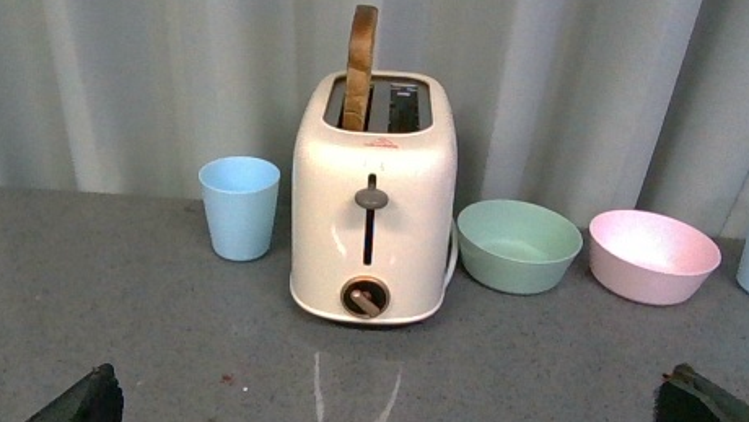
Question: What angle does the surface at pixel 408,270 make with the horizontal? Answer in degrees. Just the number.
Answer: 88

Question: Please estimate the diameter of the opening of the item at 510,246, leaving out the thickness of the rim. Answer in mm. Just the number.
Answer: 121

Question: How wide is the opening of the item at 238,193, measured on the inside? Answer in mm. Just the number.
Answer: 73

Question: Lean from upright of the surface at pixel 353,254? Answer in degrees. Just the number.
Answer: 1

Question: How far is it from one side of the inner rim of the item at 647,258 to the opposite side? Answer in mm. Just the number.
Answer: 111

